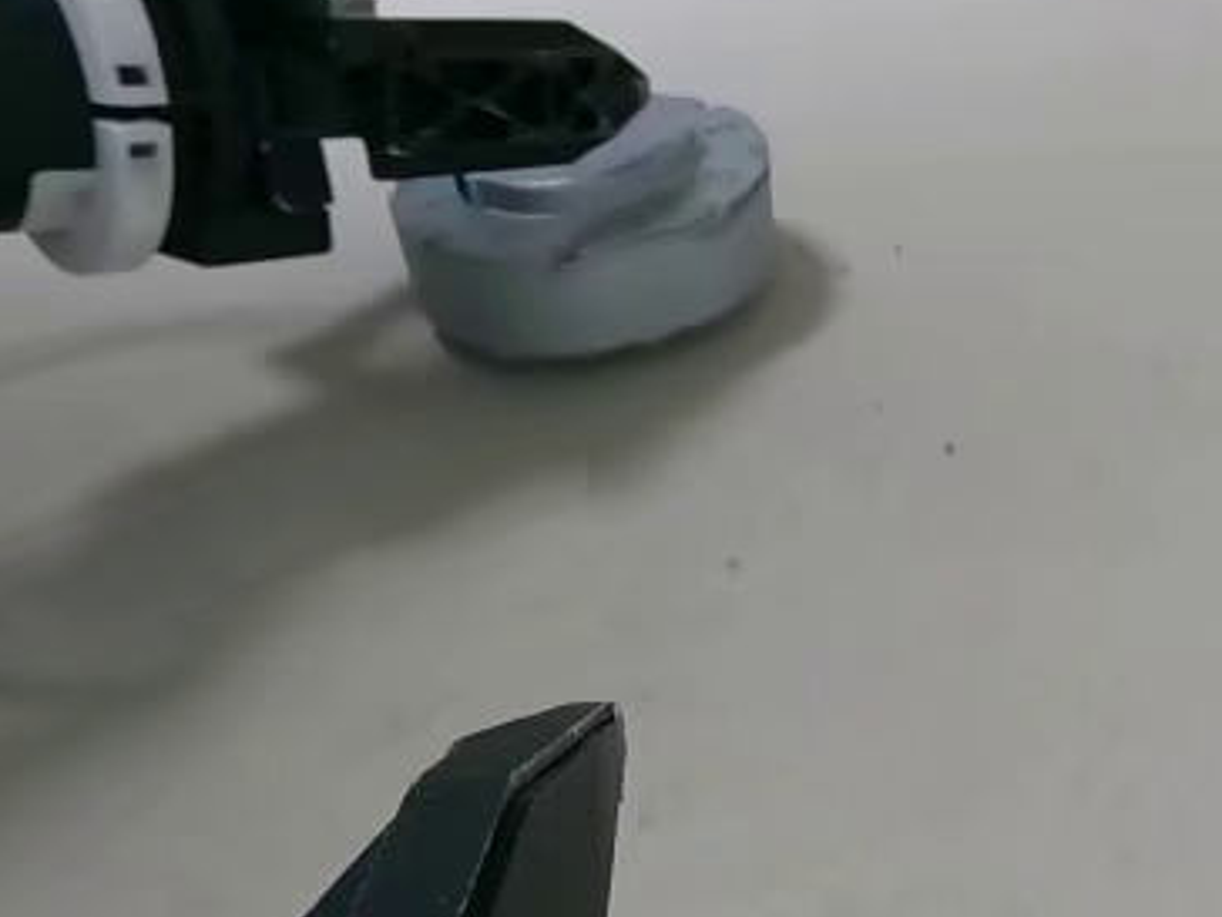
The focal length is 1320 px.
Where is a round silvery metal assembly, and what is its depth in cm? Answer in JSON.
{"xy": [636, 243], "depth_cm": 29.2}
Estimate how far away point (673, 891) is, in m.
0.198
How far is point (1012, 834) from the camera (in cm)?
20.1
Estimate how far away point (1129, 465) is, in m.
0.267
